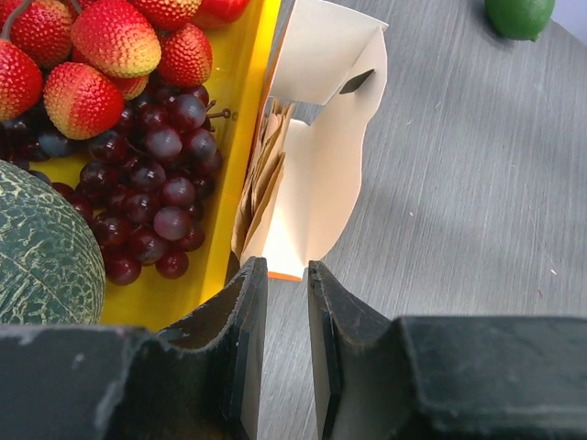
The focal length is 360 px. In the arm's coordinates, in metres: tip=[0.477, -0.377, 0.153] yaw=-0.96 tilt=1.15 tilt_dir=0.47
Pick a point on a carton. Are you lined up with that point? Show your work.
Carton: pixel (303, 185)
Spot straight below the gripper: (233, 288)
Error right in the image ≈ 0.054 m
Error up in the image ≈ 0.086 m
Image right, in the arm's axes = (cos(yaw), sin(yaw)) = (cos(-0.96), sin(-0.96)) = (0.574, -0.819)
Image up, in the arm's axes = (-sin(yaw), cos(yaw)) = (0.819, 0.574)
Move = error right × image right + error up × image up = 0.054 × (0.574, -0.819) + 0.086 × (0.819, 0.574) = (0.101, 0.005) m
Target = tip + move = (0.477, -0.377) + (0.101, 0.005) = (0.578, -0.372) m
Distance to move = √(0.101² + 0.005²) = 0.101 m
Lined up (within 0.02 m)? 0.101 ≥ 0.02, so no
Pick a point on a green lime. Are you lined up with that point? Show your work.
Green lime: pixel (516, 18)
Spot straight below the gripper: (233, 288)
Error right in the image ≈ 0.306 m
Error up in the image ≈ 0.308 m
Image right, in the arm's axes = (cos(yaw), sin(yaw)) = (cos(-0.96), sin(-0.96)) = (0.574, -0.819)
Image up, in the arm's axes = (-sin(yaw), cos(yaw)) = (0.819, 0.574)
Move = error right × image right + error up × image up = 0.306 × (0.574, -0.819) + 0.308 × (0.819, 0.574) = (0.428, -0.074) m
Target = tip + move = (0.477, -0.377) + (0.428, -0.074) = (0.905, -0.451) m
Distance to move = √(0.428² + (-0.074)²) = 0.434 m
Lined up (within 0.02 m)? 0.434 ≥ 0.02, so no
